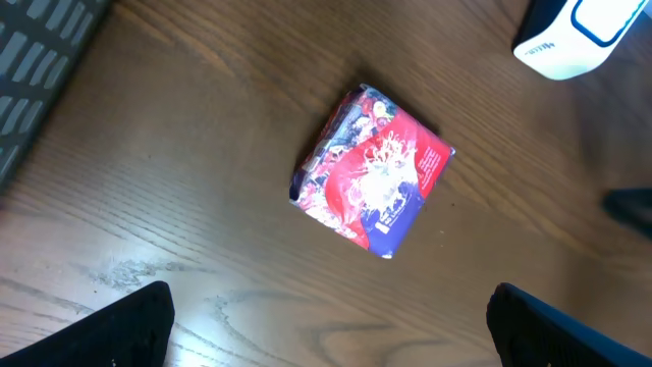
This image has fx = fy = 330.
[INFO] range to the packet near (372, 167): 300 mm
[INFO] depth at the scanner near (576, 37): 359 mm
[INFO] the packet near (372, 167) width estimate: 119 mm
